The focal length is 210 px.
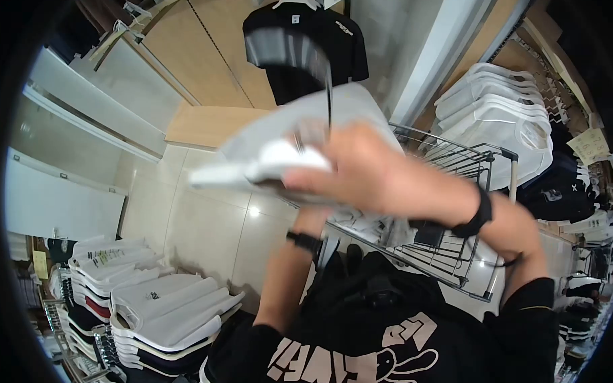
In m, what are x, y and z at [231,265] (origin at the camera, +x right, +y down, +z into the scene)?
(-0.602, 0.584, 1.498)

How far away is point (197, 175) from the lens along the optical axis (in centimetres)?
175.6

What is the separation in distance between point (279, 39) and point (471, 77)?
30.71 inches

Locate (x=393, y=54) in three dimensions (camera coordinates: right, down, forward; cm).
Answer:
(43.0, -70.5, 81.1)

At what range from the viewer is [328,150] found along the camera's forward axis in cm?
15.1

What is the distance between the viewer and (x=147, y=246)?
1.198m

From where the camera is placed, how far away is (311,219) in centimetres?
41.5

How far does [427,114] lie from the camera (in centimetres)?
105.7

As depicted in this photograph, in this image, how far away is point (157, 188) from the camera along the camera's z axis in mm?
1776

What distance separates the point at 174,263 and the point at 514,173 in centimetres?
241.1

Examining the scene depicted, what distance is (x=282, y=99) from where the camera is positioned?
1.046m

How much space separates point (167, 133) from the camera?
172.6 cm

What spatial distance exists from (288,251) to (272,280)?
0.219ft

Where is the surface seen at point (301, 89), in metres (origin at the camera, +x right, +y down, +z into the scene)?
(-0.031, -0.495, 0.914)

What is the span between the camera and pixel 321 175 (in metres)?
0.162
